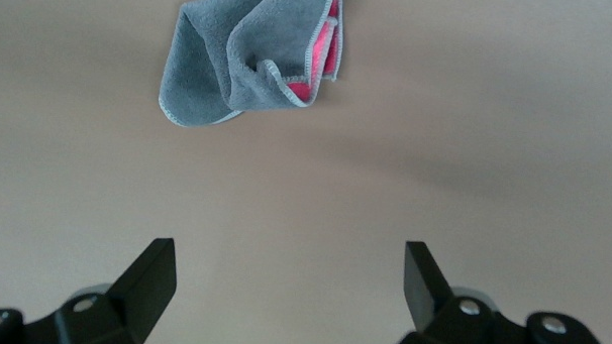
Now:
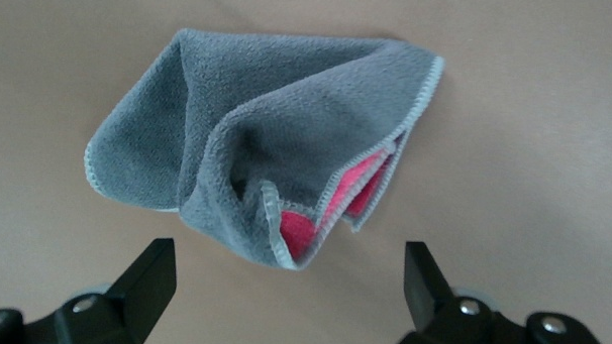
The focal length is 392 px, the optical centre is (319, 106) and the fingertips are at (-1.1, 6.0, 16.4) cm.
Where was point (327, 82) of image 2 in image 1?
out of view
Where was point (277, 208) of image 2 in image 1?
[279, 75]
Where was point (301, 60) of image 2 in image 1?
out of view
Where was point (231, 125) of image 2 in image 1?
[235, 37]
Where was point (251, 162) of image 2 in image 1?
[255, 56]
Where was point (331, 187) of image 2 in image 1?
[308, 58]
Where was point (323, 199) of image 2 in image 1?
[307, 67]
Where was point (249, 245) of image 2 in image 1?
[270, 92]
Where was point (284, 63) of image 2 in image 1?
out of view
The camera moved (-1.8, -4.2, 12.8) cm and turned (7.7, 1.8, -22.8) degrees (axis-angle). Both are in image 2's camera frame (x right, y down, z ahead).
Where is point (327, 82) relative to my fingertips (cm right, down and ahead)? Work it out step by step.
In image 1: out of view, so can't triangulate
Depth ≈ 17.2 cm
Right of the camera = (x - centre x) · depth / focal length = (327 - 319) · 17.2 / 392 = 0.4 cm
Down from the camera = (y - centre y) · depth / focal length = (82 - 106) · 17.2 / 392 = -1.1 cm
Offset = (right, down, depth) - fingertips = (0.4, -1.1, 17.2) - (-1.1, 6.0, 16.4) = (1.5, -7.1, 0.8) cm
Between the fingers? no
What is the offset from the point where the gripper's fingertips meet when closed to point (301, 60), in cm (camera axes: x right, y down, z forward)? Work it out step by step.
In image 1: out of view, so can't triangulate
Depth ≈ 20.4 cm
Right of the camera = (x - centre x) · depth / focal length = (301 - 319) · 20.4 / 392 = -0.9 cm
Down from the camera = (y - centre y) · depth / focal length = (60 - 106) · 20.4 / 392 = -2.4 cm
Offset = (right, down, depth) - fingertips = (-0.9, -2.4, 20.4) - (-1.1, 6.0, 16.4) = (0.2, -8.4, 4.0) cm
Between the fingers? no
